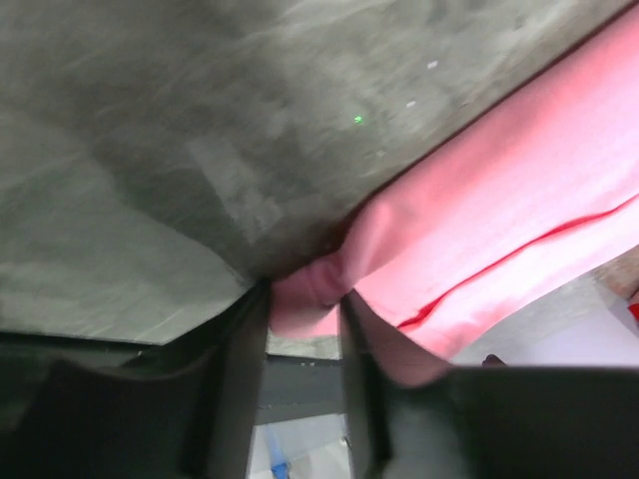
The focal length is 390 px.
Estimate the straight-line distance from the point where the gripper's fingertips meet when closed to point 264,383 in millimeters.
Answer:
130

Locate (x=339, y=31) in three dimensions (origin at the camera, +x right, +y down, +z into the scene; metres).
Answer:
(0.004, -0.040, 0.074)

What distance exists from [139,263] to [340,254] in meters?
0.065

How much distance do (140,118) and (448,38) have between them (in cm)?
6.6

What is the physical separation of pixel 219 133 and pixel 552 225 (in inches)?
6.76

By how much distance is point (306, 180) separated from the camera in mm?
106

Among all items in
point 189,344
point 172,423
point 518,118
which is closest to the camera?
point 172,423

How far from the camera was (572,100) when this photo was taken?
0.111 meters

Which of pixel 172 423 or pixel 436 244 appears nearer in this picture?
pixel 172 423

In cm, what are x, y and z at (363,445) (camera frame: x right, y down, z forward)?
(0.9, 3.8, 7.3)

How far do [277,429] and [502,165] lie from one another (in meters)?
0.394

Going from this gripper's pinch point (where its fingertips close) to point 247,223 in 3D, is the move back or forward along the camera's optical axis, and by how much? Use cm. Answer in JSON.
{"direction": "back", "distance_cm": 3.6}

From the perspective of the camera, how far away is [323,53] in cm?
7.7

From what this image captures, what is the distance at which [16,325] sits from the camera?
116mm

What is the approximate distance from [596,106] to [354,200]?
0.079m

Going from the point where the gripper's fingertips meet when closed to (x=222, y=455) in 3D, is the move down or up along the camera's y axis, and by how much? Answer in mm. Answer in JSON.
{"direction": "down", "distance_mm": 28}

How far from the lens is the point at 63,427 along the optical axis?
0.123 feet

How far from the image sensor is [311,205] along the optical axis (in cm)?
11.7

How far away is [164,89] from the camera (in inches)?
2.81

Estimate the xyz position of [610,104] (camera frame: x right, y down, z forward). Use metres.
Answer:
(0.090, -0.043, 0.119)

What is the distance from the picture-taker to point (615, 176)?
0.540 ft

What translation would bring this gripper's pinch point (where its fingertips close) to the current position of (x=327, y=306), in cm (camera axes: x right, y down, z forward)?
(1.0, 0.7, -0.1)

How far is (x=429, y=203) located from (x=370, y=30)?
0.210 feet

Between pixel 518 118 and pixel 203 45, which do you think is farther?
pixel 518 118

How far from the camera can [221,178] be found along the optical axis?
95 millimetres

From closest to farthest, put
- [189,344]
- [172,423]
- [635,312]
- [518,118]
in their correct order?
[172,423]
[189,344]
[518,118]
[635,312]
